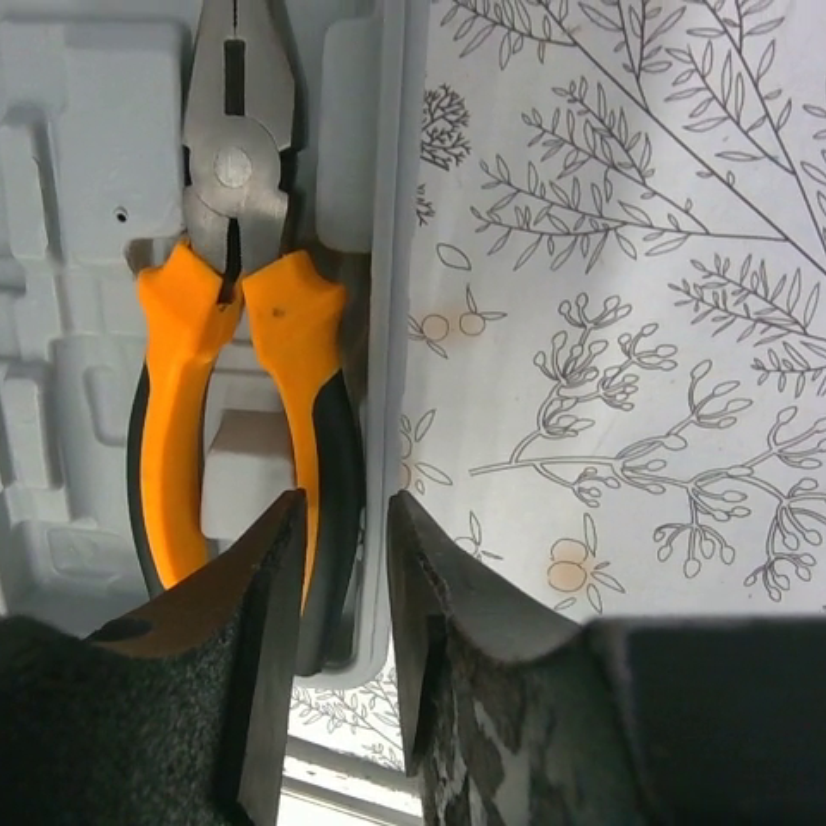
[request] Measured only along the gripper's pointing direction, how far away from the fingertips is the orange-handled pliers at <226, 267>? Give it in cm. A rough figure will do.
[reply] 4 centimeters
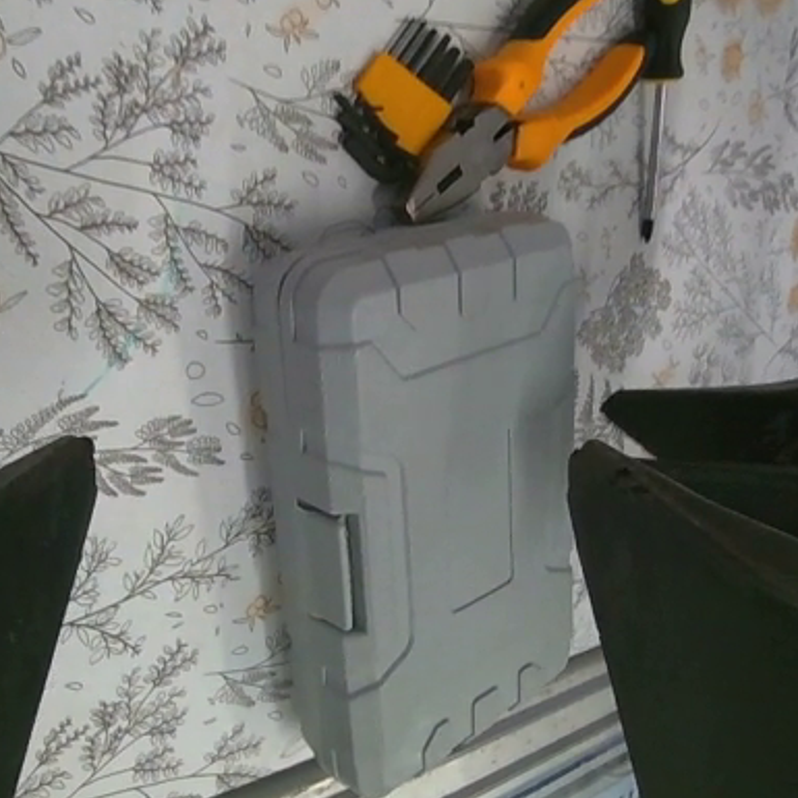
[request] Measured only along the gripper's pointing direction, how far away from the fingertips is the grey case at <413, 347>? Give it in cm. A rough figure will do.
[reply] 8 centimeters
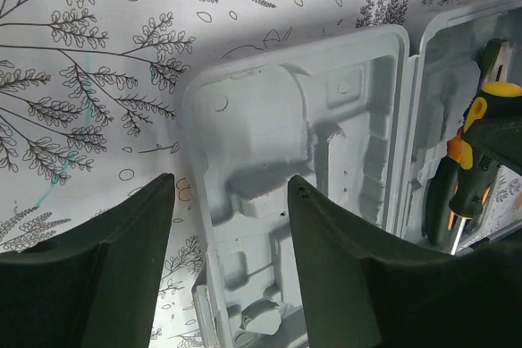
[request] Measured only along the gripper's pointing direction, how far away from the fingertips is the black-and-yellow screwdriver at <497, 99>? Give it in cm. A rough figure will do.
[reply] 6 centimeters
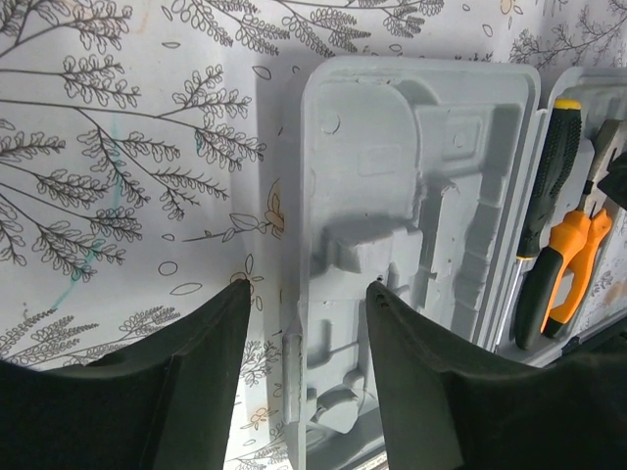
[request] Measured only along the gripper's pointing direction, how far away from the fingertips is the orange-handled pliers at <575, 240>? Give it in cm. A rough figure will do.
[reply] 7 centimeters
